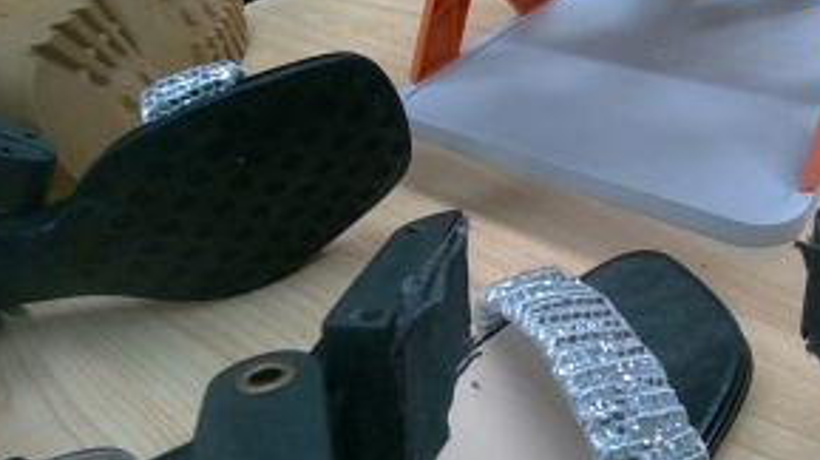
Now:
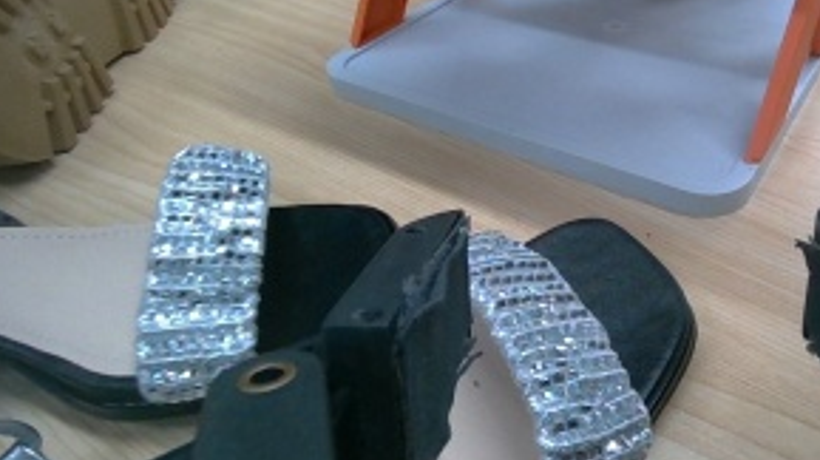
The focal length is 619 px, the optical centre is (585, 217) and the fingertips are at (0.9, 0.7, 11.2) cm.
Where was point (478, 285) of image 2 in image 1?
[538, 322]
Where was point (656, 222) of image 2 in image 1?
[711, 254]
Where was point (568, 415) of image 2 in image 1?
[629, 453]
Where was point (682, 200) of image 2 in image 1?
[737, 230]
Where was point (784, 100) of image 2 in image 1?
out of view
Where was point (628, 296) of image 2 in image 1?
[683, 330]
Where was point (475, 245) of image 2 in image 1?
[533, 281]
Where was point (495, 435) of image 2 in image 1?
out of view
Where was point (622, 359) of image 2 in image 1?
[679, 395]
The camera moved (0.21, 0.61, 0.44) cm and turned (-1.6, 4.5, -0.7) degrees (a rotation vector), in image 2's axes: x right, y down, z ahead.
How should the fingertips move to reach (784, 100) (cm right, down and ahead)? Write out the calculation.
Match in image 1: out of view, so can't triangulate
Depth ≈ 26.5 cm
Right of the camera = (x - centre x) × depth / focal length = (784 - 585) × 26.5 / 619 = 8.5 cm
Down from the camera = (y - centre y) × depth / focal length = (100 - 217) × 26.5 / 619 = -5.0 cm
From the fingertips = (right, down, depth) - fingertips = (8.5, -5.0, 26.5) - (0.9, 0.7, 11.2) = (7.6, -5.7, 15.3) cm
Would the fingertips close on that exact spot? no
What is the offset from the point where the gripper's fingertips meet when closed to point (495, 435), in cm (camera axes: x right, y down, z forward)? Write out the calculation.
Match in image 1: out of view, so can't triangulate
Depth ≈ 16.7 cm
Right of the camera = (x - centre x) × depth / focal length = (495 - 585) × 16.7 / 619 = -2.4 cm
Down from the camera = (y - centre y) × depth / focal length = (435 - 217) × 16.7 / 619 = 5.9 cm
From the fingertips = (right, down, depth) - fingertips = (-2.4, 5.9, 16.7) - (0.9, 0.7, 11.2) = (-3.3, 5.2, 5.5) cm
Would the fingertips close on that exact spot? no
